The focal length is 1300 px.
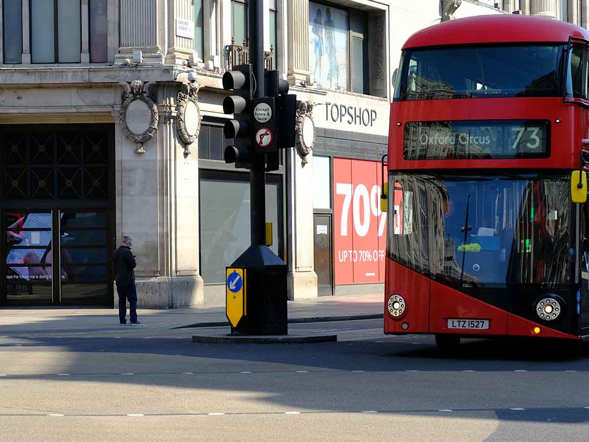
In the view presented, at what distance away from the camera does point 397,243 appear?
1619cm

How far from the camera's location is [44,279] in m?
30.7

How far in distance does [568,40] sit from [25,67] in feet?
56.6

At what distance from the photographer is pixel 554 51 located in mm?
15746

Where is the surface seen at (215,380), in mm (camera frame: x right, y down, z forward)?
(-805, 1634, 13310)

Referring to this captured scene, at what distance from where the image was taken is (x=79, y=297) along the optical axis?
30.7 meters

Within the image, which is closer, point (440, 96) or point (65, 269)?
point (440, 96)

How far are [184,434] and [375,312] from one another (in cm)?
1942

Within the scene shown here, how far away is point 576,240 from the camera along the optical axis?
15.7 m

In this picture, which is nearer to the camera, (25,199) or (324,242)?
(25,199)

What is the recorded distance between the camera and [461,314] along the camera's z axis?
15.8 metres

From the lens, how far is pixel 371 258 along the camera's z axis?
3870cm

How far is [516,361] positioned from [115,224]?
1599 cm

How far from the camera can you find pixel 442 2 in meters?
41.9

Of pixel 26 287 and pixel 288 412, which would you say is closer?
pixel 288 412

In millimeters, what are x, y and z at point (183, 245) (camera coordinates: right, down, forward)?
(-2599, 584, 30474)

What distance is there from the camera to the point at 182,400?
1158cm

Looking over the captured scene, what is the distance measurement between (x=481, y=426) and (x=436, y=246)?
6.03 metres

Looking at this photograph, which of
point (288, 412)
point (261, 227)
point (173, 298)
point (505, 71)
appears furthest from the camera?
point (173, 298)

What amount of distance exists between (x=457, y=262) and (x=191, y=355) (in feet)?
11.7

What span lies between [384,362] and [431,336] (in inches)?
202

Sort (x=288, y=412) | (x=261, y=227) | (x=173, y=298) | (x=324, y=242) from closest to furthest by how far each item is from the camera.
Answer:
(x=288, y=412), (x=261, y=227), (x=173, y=298), (x=324, y=242)

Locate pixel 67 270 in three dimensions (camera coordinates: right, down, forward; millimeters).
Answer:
(-5363, 1169, 30737)
